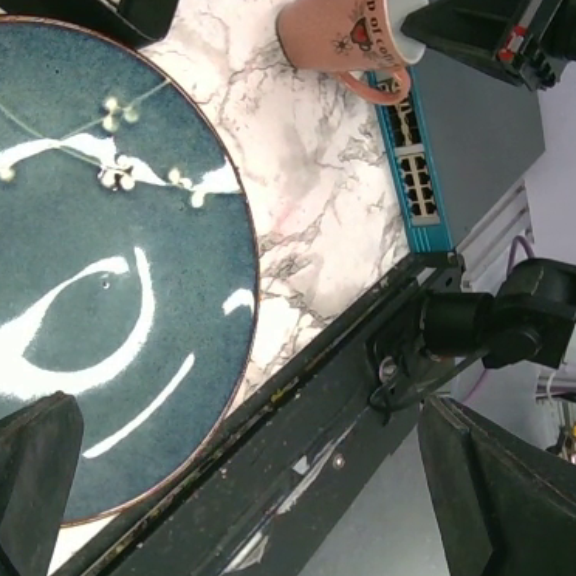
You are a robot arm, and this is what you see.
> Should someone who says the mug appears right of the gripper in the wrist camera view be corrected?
no
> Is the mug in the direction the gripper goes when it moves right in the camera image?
yes
